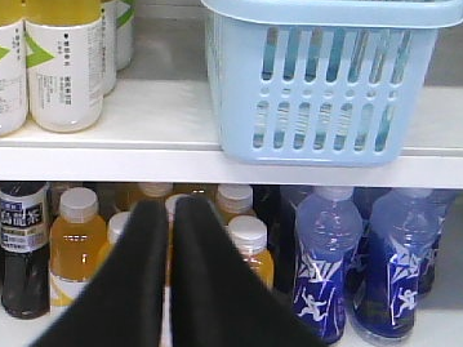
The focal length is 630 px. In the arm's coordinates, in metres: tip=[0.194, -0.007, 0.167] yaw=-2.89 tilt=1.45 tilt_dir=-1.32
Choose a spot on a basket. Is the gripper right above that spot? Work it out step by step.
Basket: pixel (325, 16)
Where the gripper would land: below the image
Error right in the image ≈ 0.118 m
Error up in the image ≈ 0.319 m
Image right, in the arm's axes = (cos(yaw), sin(yaw)) = (cos(-2.89), sin(-2.89)) = (-0.969, -0.249)
Image up, in the arm's axes = (-sin(yaw), cos(yaw)) = (0.249, -0.969)
Move = error right * image right + error up * image up = 0.118 * (-0.969, -0.249) + 0.319 * (0.249, -0.969) = (-0.035, -0.338) m
Goal = tip + move = (0.194, -0.007) + (-0.035, -0.338) = (0.159, -0.345) m
Distance to move = sqrt((-0.035)^2 + (-0.338)^2) = 0.340 m
Lined up (within 0.02 m)? 0.340 >= 0.02, so no
